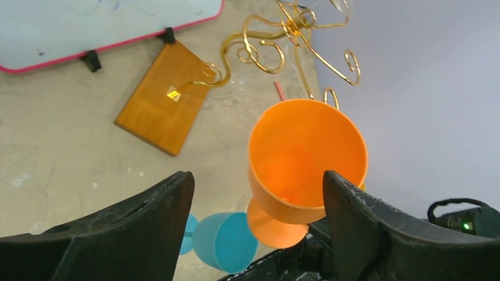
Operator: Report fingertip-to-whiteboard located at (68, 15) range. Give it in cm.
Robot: 40.0 cm
